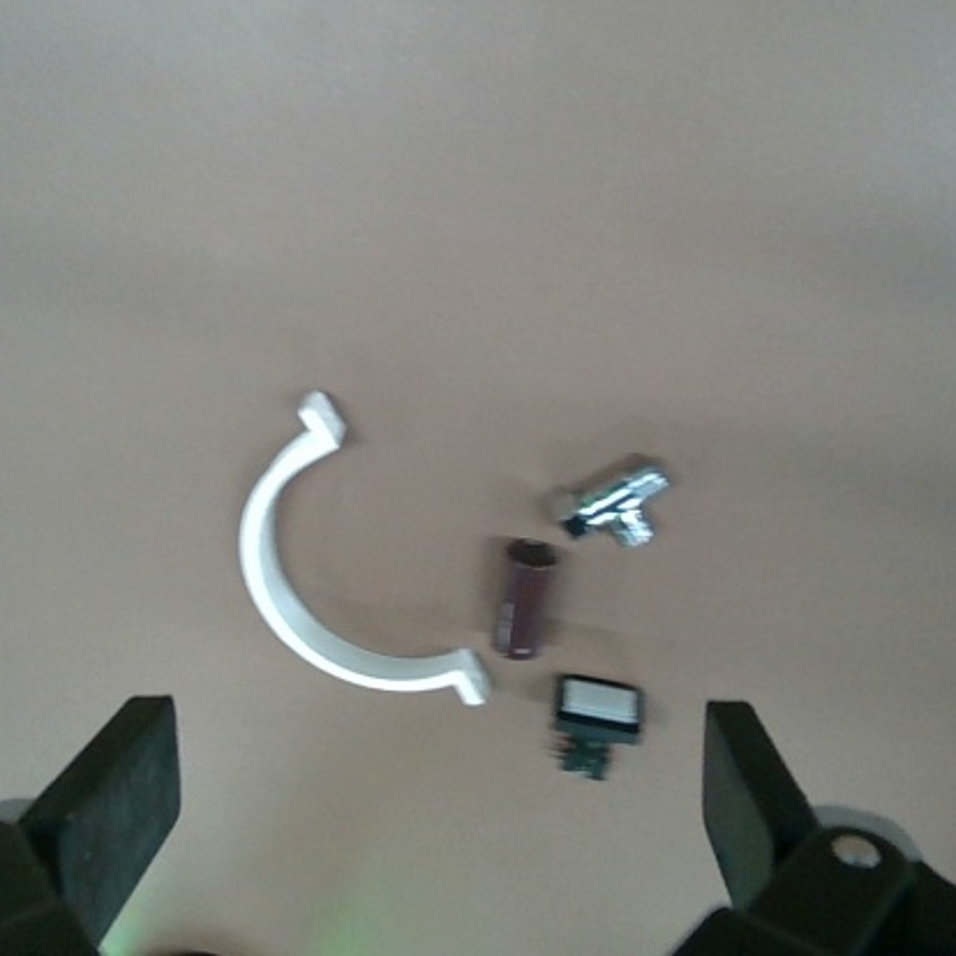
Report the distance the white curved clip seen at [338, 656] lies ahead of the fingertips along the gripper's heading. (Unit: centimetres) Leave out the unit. 35.0
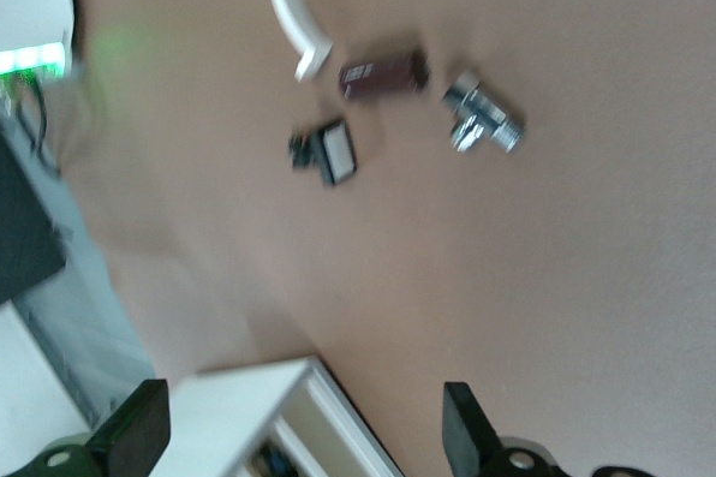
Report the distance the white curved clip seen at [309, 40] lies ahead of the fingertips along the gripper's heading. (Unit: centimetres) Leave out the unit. 20.8
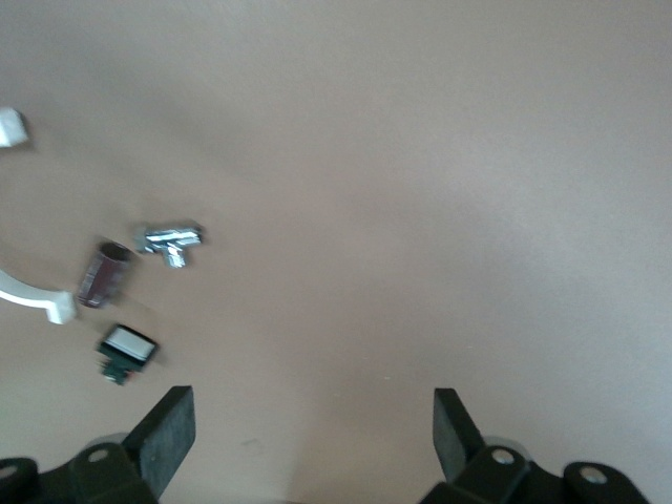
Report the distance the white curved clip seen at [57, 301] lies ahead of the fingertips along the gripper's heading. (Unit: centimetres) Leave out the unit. 23.3
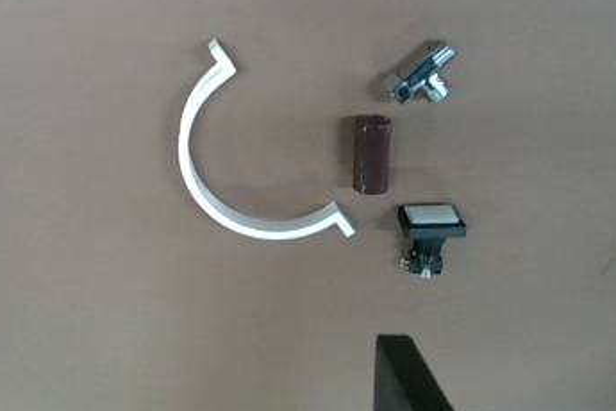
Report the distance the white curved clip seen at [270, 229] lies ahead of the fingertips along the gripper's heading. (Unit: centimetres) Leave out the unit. 41.8
